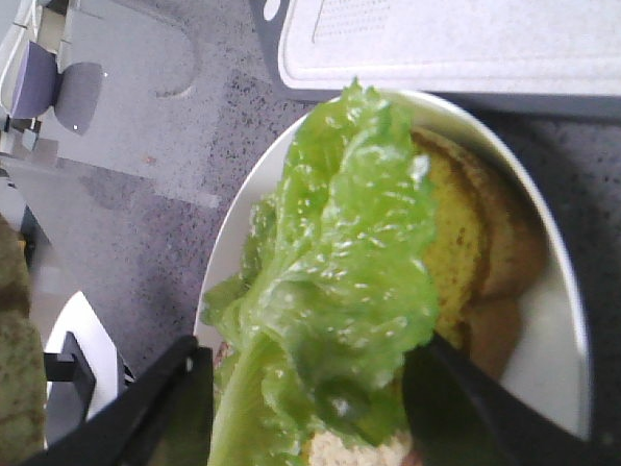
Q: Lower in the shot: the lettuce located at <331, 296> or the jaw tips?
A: In the shot, the jaw tips appear lower than the lettuce located at <331, 296>.
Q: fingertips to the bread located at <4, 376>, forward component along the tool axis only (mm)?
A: The forward offset of the bread located at <4, 376> from the gripper's fingertips along the approach axis is 34 mm.
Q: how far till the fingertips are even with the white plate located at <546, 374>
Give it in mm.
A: The along-axis distance from the fingertips to the white plate located at <546, 374> works out to 8 mm.
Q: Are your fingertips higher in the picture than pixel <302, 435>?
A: Yes.
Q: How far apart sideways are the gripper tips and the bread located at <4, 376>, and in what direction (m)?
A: The lateral move that lines the hand up with the bread located at <4, 376> is 0.092 m left.
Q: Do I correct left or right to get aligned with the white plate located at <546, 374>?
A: To line up with the white plate located at <546, 374>, the gripper must shift right.
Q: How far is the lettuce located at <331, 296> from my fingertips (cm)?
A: Measured at the fingertips, my distance to the lettuce located at <331, 296> is 2.0 cm.
